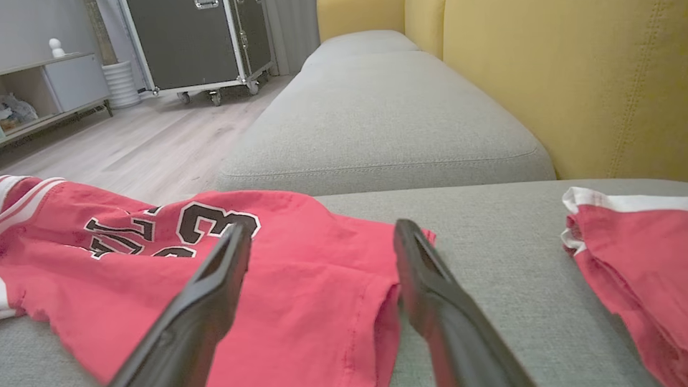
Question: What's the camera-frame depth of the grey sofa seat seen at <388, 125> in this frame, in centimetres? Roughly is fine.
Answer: ~61 cm

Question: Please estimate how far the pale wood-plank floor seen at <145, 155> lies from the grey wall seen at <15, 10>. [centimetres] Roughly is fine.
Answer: ~169 cm

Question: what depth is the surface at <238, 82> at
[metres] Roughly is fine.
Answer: ~2.45 m

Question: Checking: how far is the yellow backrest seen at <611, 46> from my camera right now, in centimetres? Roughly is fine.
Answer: ~46 cm

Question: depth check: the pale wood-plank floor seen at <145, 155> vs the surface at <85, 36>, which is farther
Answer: The surface at <85, 36>

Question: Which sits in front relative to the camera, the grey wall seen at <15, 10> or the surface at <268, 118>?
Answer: The surface at <268, 118>

